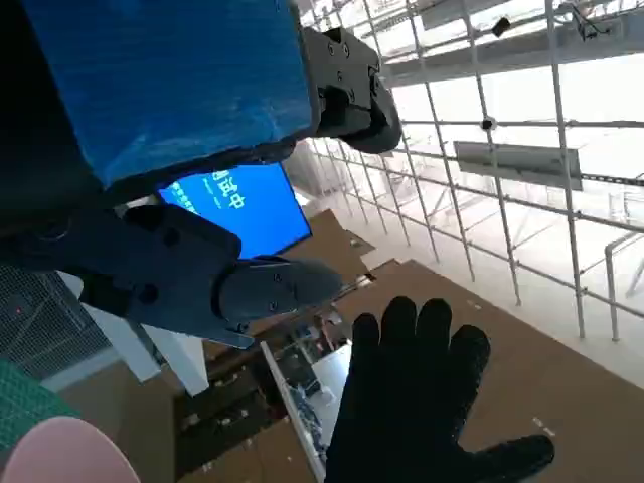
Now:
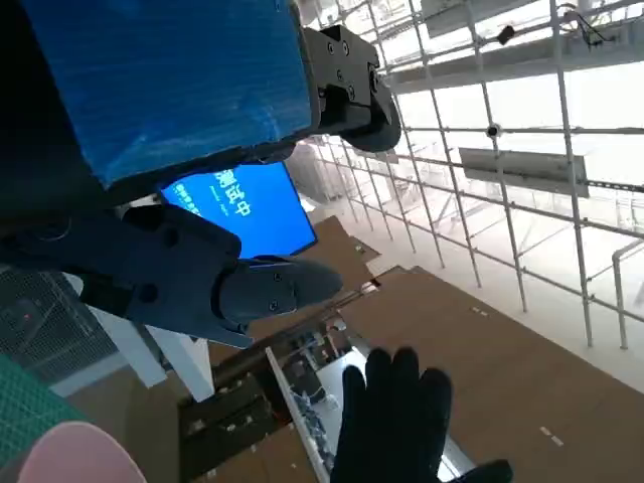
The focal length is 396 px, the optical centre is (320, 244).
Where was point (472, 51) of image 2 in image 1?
[467, 44]
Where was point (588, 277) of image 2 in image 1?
[580, 270]
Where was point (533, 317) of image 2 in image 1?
[527, 310]
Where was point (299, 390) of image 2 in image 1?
[294, 384]
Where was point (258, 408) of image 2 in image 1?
[253, 401]
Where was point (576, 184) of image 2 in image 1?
[569, 178]
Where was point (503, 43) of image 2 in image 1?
[498, 36]
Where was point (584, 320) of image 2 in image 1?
[576, 312]
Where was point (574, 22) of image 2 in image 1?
[568, 14]
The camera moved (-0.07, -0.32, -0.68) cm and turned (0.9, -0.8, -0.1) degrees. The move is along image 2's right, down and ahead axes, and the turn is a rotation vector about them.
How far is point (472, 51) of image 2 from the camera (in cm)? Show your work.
In image 1: (467, 44)
Lens distortion: small
Corrected for the turn = (467, 44) rotated by (-0.9, 0.8, 0.1) degrees = (472, 51)
Disparity in x = 472 - 472 = 0 px, too small to triangulate
Depth by eye: about 296.2 cm
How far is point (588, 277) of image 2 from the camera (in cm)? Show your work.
In image 1: (580, 270)
Lens distortion: small
Corrected for the turn = (580, 270) rotated by (-0.9, 0.8, 0.1) degrees = (588, 277)
Disparity in x = 588 - 588 = 0 px, too small to triangulate
Depth by eye: about 292.3 cm
